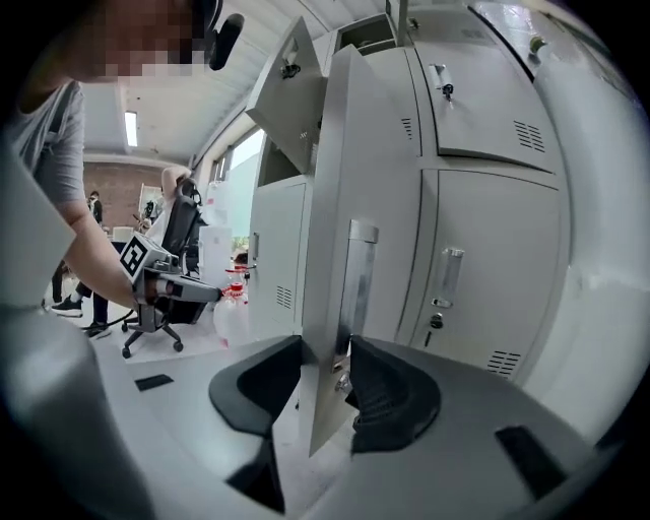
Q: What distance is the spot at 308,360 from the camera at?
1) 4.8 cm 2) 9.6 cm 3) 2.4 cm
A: 2)
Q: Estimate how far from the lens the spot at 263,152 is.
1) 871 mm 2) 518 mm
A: 2)
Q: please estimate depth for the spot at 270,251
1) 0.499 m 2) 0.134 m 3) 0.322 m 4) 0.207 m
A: 1)
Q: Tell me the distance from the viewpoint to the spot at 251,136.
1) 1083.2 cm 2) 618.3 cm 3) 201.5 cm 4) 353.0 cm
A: 3)
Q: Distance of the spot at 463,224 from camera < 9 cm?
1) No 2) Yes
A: 1)
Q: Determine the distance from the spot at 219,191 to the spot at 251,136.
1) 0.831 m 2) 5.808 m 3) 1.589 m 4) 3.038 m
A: 3)
